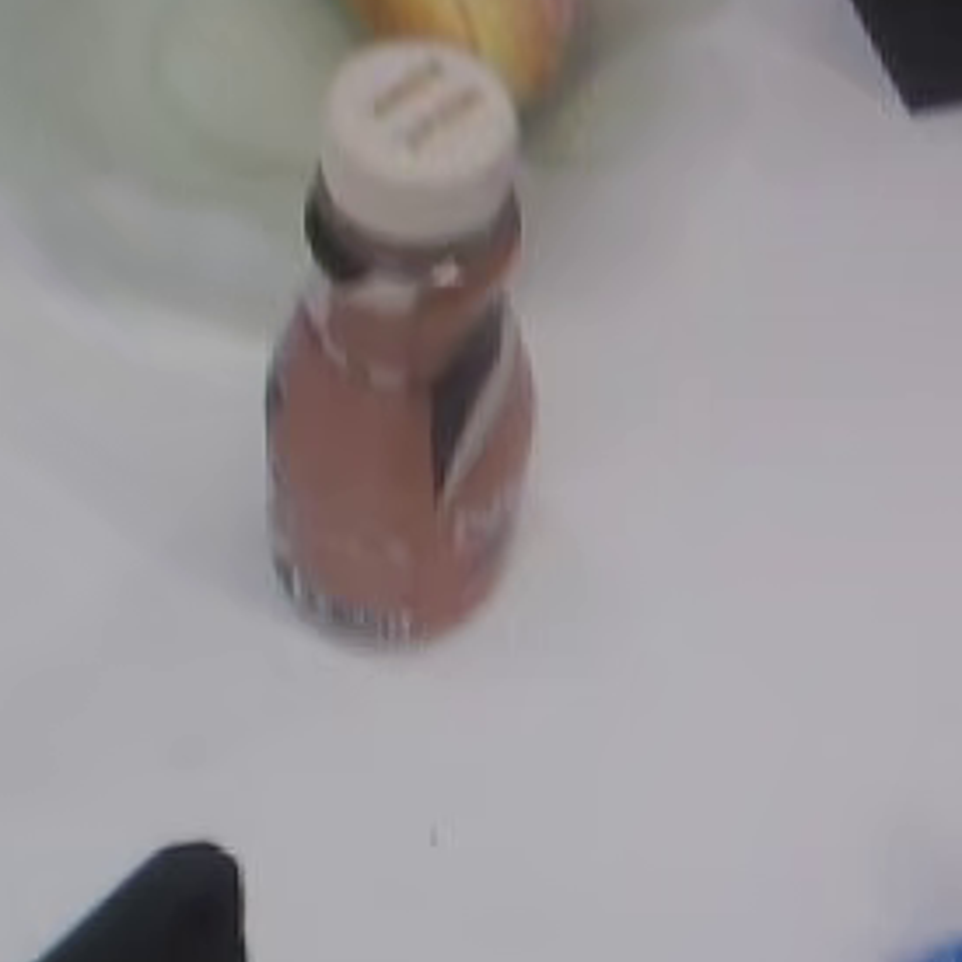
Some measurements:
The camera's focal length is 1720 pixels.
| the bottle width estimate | 5 centimeters. |
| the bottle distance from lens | 32 centimeters. |
